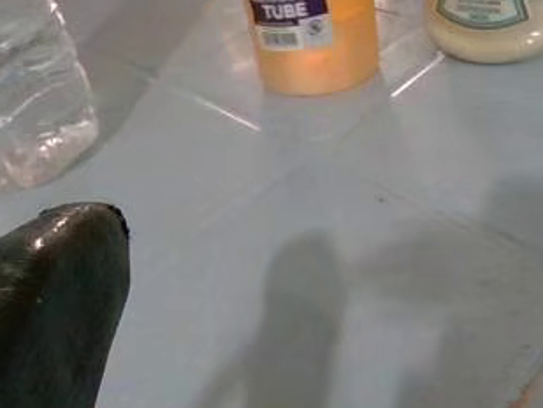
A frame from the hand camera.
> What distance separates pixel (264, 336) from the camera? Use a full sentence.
Pixel (264, 336) has a depth from the camera of 18.8 centimeters.
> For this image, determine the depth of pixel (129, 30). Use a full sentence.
The camera sees pixel (129, 30) at a depth of 41.3 centimeters.
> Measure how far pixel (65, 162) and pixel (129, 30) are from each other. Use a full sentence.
Pixel (65, 162) and pixel (129, 30) are 15.6 centimeters apart.
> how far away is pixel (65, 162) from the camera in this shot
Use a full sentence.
The depth of pixel (65, 162) is 28.1 centimeters.
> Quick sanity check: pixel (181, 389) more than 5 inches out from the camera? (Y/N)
Y
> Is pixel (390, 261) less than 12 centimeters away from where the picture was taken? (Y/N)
N
